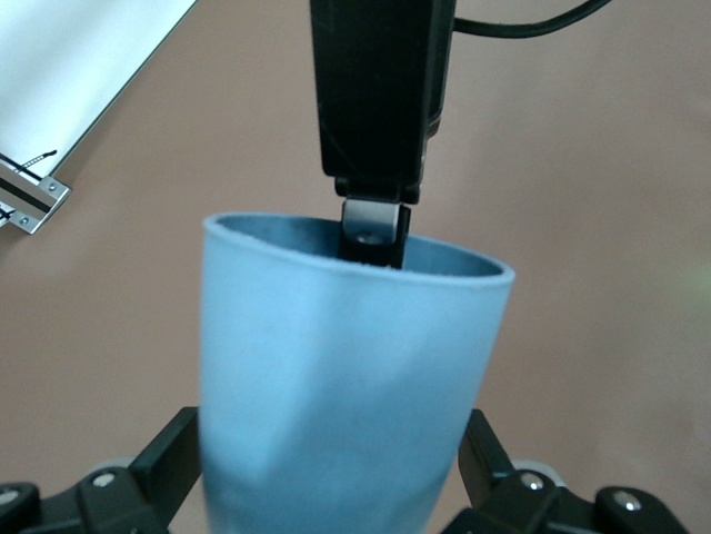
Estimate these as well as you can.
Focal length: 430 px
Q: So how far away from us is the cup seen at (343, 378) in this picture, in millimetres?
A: The cup seen at (343, 378) sits about 104mm away.
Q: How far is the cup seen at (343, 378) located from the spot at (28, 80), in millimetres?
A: I'd say 686mm.
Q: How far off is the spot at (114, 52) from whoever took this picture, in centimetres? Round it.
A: Somewhere near 63cm.
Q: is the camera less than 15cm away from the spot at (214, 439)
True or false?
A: True.
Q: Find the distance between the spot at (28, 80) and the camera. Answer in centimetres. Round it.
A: 56cm.
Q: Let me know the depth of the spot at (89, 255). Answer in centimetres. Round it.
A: That's 59cm.
